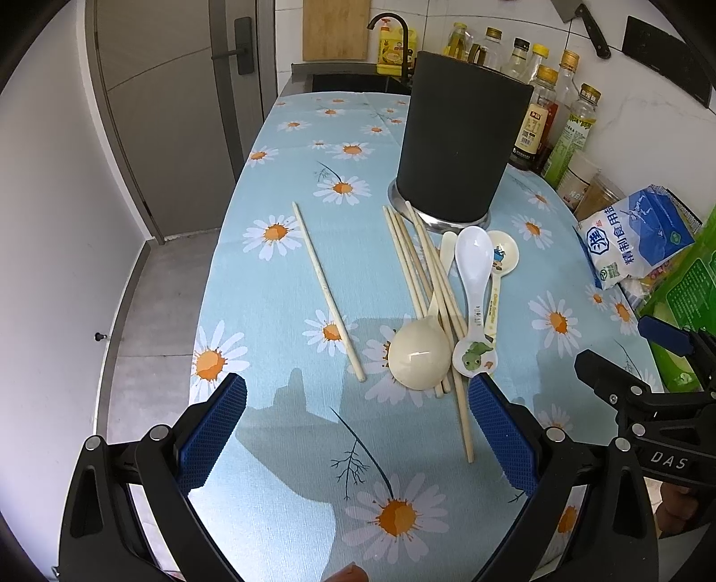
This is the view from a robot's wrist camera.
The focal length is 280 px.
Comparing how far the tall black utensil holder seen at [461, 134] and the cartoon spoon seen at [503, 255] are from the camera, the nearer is the tall black utensil holder.
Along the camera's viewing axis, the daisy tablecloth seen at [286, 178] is 29.8 cm out.
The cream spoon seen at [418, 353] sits 16.7 cm from the camera.
